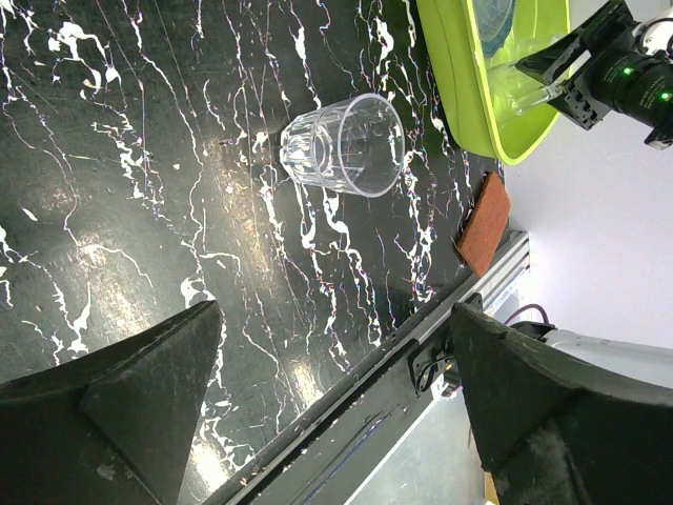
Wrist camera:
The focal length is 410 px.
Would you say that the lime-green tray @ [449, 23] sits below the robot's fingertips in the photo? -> no
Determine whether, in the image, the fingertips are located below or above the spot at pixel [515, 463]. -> above
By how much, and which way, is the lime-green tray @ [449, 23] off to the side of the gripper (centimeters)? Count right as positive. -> +12.4
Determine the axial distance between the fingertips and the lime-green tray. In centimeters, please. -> 41.0
